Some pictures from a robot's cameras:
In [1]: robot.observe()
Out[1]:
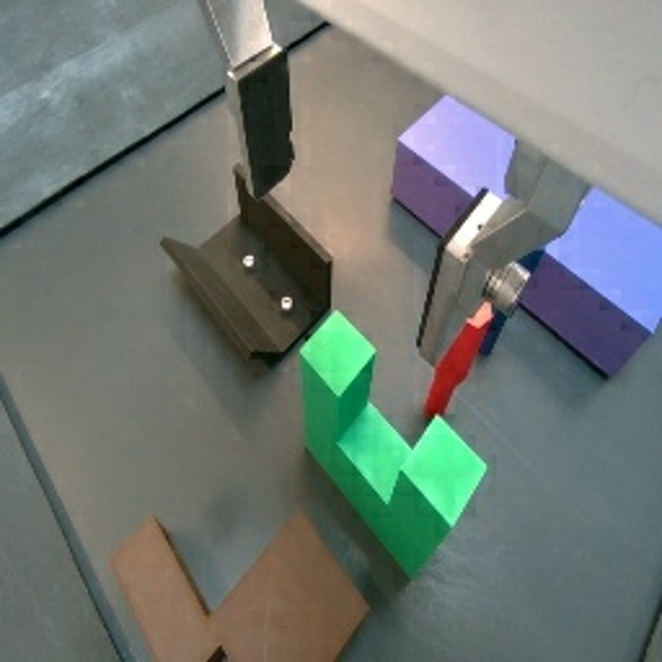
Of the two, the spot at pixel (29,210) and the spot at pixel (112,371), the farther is the spot at pixel (29,210).
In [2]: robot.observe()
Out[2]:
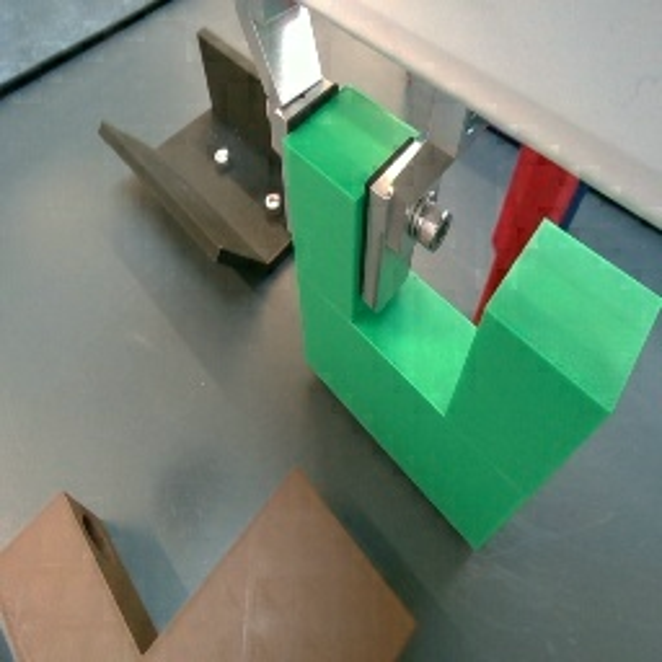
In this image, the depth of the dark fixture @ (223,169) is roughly 271 mm.
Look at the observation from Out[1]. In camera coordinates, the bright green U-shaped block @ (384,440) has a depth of 246 mm.
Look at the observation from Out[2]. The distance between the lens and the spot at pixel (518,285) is 99 mm.
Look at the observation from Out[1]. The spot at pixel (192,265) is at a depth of 337 mm.
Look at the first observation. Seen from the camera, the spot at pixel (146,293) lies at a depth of 361 mm.
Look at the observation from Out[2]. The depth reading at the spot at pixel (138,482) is 188 mm.
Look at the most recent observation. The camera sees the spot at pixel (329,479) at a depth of 186 mm.
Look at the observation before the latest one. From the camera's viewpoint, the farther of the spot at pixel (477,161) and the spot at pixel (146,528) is the spot at pixel (477,161).
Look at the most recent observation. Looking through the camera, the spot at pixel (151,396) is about 207 mm away.
